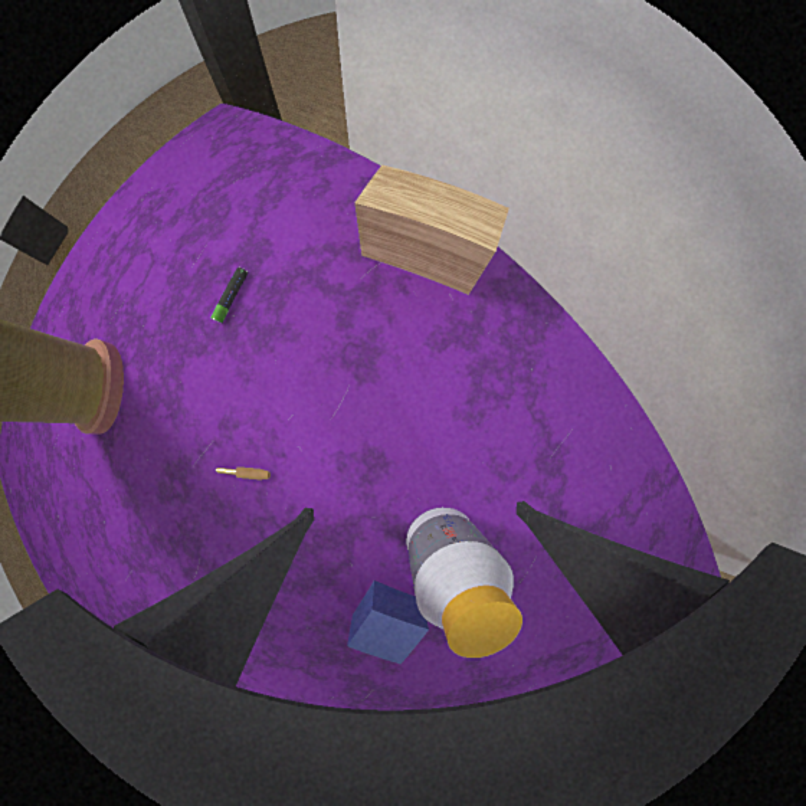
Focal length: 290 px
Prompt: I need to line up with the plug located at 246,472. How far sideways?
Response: left by 11.1 centimetres

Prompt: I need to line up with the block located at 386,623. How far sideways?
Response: left by 1.7 centimetres

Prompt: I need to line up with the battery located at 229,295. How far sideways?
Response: left by 13.4 centimetres

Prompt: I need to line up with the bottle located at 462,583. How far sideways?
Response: right by 1.6 centimetres

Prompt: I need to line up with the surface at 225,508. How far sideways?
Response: left by 13.6 centimetres

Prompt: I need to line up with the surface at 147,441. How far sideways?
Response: left by 21.8 centimetres

